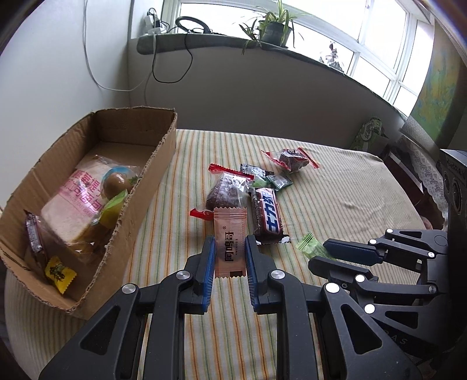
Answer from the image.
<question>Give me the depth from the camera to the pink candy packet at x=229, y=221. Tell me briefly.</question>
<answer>Its depth is about 11.6 centimetres.</answer>
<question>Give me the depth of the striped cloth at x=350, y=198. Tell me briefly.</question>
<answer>Its depth is about 25.8 centimetres.</answer>
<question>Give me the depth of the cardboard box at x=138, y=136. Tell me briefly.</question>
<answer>Its depth is about 24.8 centimetres.</answer>
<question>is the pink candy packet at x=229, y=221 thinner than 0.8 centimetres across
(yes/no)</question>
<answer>no</answer>
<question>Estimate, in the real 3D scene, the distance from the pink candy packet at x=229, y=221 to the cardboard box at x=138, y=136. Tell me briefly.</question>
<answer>The distance is about 22.4 centimetres.</answer>
